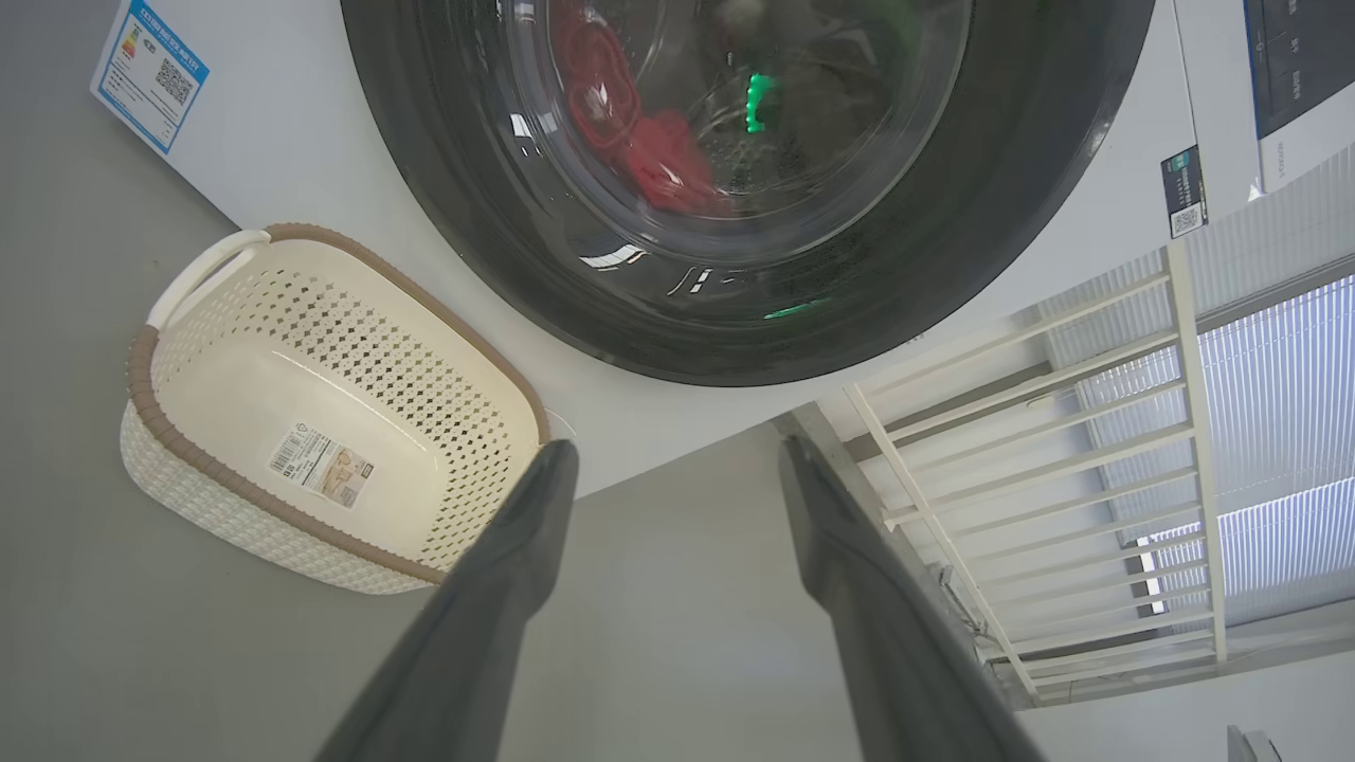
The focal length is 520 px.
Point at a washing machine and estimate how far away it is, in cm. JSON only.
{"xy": [736, 181], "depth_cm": 46.2}
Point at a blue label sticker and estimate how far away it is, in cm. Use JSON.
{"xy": [152, 80], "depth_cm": 39.1}
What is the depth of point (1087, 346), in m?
1.389
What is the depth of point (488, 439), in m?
0.558
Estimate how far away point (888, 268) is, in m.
0.380
